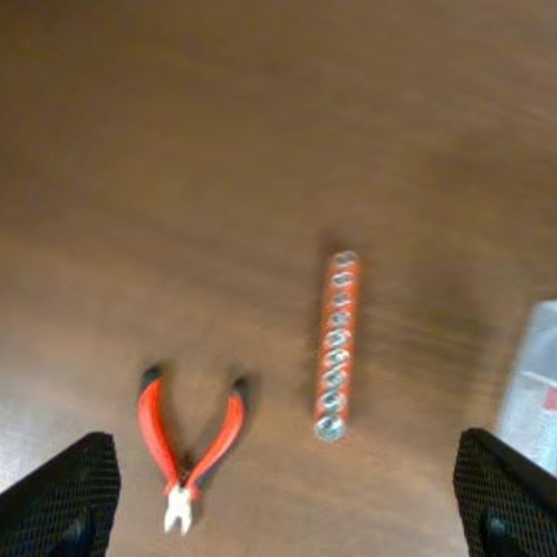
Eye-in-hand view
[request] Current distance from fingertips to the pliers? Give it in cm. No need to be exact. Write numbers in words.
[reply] twenty-seven centimetres
